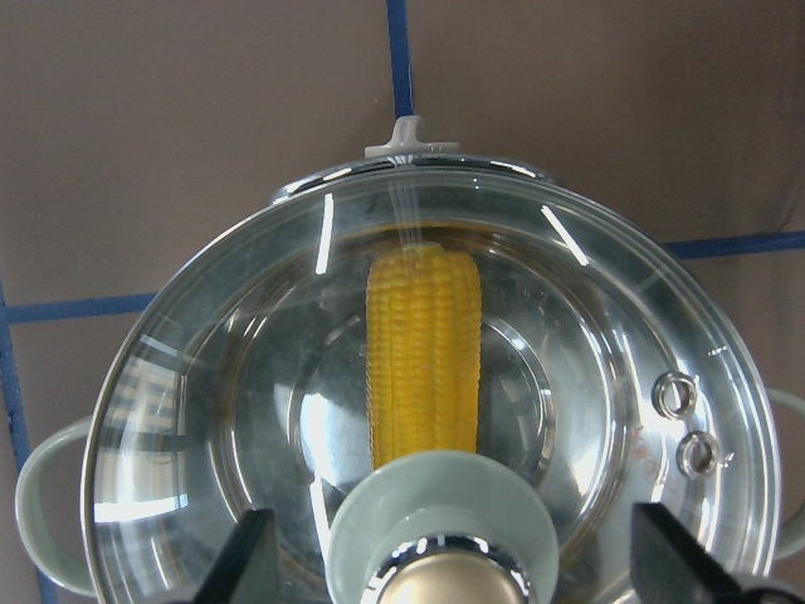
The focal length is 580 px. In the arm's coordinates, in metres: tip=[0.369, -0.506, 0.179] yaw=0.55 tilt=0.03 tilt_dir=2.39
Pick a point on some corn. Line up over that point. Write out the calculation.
Corn: pixel (423, 290)
Going straight down, the gripper lands at: (449, 516)
Error right in the image ≈ -0.005 m
Error up in the image ≈ 0.059 m
Image right, in the arm's axes = (cos(yaw), sin(yaw)) = (cos(0.55), sin(0.55)) = (0.853, 0.523)
Image up, in the arm's axes = (-sin(yaw), cos(yaw)) = (-0.523, 0.853)
Move = error right × image right + error up × image up = -0.005 × (0.853, 0.523) + 0.059 × (-0.523, 0.853) = (-0.035, 0.048) m
Target = tip + move = (0.369, -0.506) + (-0.035, 0.048) = (0.334, -0.458) m
Distance to move = √((-0.035)² + 0.048²) = 0.059 m
Already lined up (within 0.02 m)? 0.059 ≥ 0.02, so no
